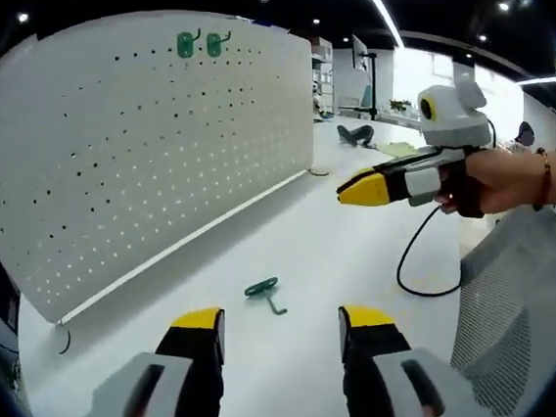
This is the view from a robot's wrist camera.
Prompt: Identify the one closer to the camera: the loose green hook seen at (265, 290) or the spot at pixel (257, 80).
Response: loose green hook seen at (265, 290)

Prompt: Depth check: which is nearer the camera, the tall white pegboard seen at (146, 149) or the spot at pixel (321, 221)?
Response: tall white pegboard seen at (146, 149)

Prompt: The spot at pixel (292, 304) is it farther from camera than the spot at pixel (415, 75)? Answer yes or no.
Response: No

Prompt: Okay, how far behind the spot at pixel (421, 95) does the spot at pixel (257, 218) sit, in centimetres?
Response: 22.9

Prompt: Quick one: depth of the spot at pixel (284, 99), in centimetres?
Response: 40.6

